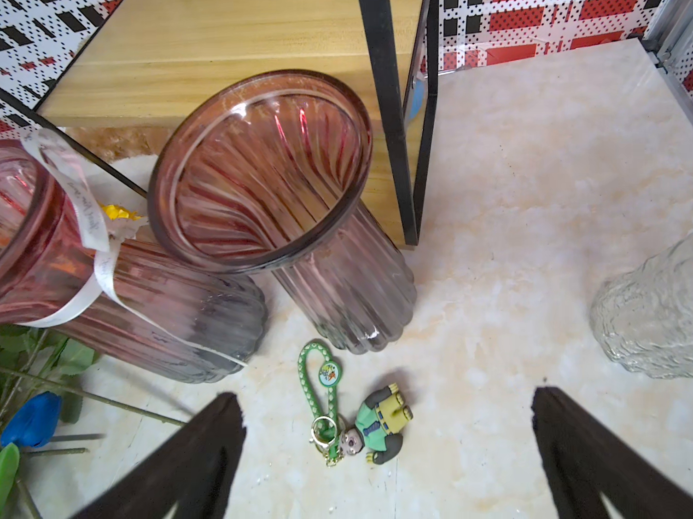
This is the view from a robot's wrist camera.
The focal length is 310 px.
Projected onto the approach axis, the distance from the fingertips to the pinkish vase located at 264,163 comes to 0.103 m.
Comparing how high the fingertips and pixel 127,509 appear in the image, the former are higher.
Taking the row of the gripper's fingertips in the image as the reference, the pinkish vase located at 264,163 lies above it.
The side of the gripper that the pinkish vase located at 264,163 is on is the left.
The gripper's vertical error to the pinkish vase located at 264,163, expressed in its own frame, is 0.047 m up.
